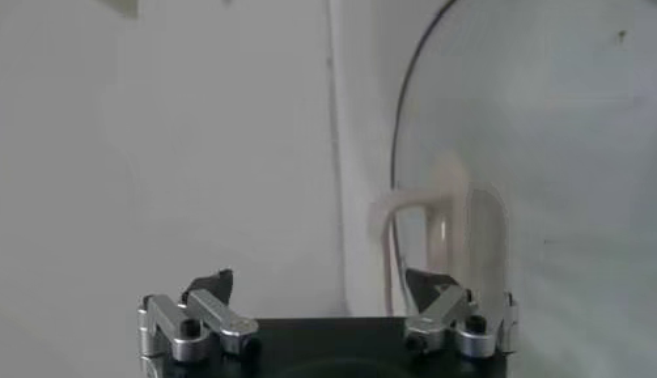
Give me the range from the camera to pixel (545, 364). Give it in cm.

21.2cm.

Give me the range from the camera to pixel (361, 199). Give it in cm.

49.0cm.

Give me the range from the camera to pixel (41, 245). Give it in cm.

53.0cm.

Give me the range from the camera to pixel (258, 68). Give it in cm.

53.8cm.

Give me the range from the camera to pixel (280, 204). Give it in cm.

59.0cm.

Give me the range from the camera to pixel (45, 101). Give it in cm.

48.9cm.

